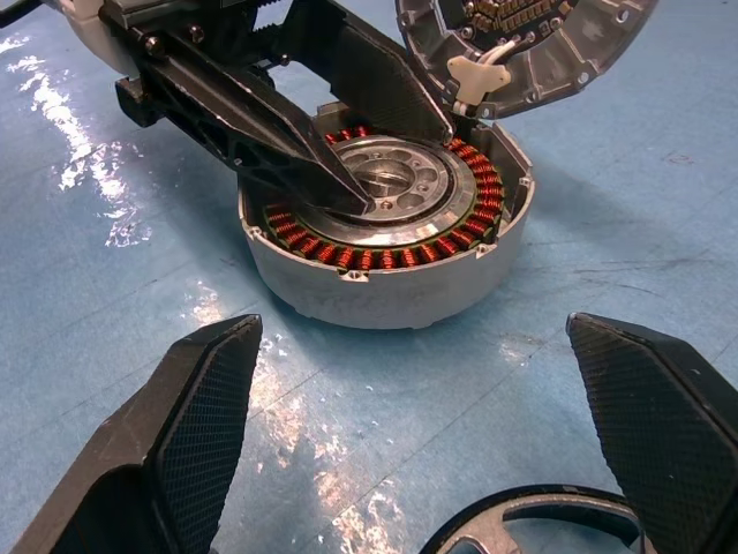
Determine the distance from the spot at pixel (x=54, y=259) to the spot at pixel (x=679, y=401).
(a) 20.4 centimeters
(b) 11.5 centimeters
a
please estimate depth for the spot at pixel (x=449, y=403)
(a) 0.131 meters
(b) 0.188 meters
a
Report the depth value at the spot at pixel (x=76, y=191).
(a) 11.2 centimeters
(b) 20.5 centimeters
b
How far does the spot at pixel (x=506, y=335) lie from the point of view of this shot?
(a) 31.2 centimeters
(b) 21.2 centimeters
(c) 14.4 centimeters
c
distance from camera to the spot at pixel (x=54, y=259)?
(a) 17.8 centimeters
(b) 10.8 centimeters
a
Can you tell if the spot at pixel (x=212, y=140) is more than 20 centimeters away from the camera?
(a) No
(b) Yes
a
